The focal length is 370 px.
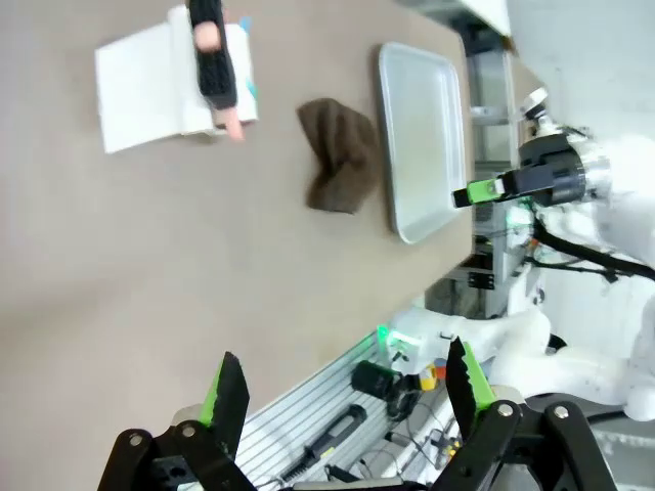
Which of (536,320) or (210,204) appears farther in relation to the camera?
(536,320)

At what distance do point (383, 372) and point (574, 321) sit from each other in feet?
12.229

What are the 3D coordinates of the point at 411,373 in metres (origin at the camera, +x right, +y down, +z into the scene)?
(0.211, 0.299, 0.968)

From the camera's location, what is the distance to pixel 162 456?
0.277 feet

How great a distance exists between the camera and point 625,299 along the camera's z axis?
3.065 metres

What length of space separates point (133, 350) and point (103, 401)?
0.064m

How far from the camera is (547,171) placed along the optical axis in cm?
37.1

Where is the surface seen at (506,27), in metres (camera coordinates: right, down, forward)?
(0.701, -0.973, 1.181)

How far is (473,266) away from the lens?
213.5 cm

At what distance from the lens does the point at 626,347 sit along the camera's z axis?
311.8cm

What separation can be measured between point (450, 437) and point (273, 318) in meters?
0.957

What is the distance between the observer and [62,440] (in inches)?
10.48

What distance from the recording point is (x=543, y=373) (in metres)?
0.645

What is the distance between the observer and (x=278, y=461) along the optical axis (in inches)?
27.63

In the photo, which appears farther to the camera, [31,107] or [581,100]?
[581,100]

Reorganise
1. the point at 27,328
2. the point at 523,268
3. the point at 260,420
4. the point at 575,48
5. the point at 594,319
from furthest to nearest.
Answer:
the point at 594,319 → the point at 575,48 → the point at 523,268 → the point at 260,420 → the point at 27,328

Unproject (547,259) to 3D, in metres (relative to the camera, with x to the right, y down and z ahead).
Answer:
(1.522, -0.039, 2.357)

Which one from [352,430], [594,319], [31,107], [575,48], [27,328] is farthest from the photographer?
[594,319]

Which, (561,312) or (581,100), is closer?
(581,100)

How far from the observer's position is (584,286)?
11.035ft

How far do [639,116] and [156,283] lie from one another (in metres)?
4.047

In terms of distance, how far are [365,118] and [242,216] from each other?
0.264 meters

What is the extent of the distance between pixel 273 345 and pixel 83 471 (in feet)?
0.953
